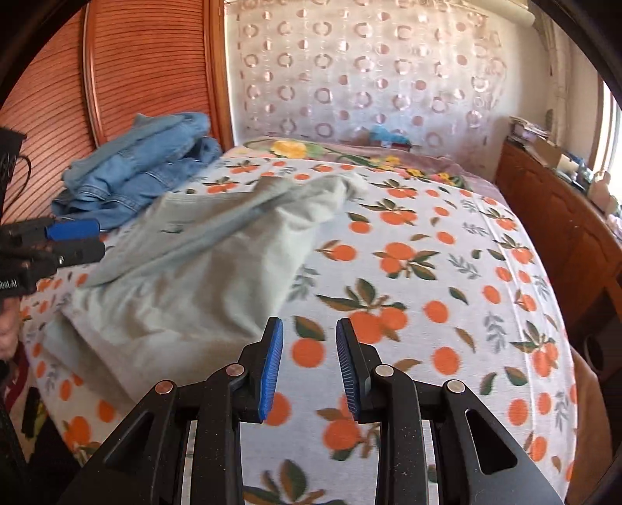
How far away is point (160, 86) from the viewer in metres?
0.644

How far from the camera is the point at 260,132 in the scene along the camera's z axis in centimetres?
195.0

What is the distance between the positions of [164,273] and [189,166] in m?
0.227

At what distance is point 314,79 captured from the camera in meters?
1.504

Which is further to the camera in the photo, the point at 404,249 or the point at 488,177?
the point at 488,177

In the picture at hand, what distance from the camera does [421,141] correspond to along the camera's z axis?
1605 mm

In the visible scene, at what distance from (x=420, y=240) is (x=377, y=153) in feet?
3.655

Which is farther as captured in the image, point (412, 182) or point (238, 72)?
point (238, 72)

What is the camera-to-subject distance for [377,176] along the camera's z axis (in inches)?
12.64

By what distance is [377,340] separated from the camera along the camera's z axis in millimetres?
146

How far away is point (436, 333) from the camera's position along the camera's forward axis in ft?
0.480

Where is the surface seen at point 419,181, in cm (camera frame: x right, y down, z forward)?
(16.4, -12.5, 31.6)

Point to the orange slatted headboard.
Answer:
[147, 61]

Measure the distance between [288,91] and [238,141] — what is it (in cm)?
72.2

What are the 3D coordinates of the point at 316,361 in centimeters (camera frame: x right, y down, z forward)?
(0.5, 5.9, 13.8)

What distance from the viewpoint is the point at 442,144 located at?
60.82 inches

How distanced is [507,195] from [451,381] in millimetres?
2049

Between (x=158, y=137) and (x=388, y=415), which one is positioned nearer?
(x=388, y=415)
